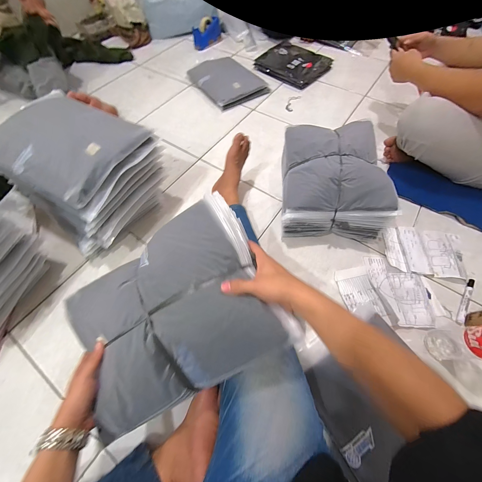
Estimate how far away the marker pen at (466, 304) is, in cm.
58.9
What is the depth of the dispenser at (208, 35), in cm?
118.2
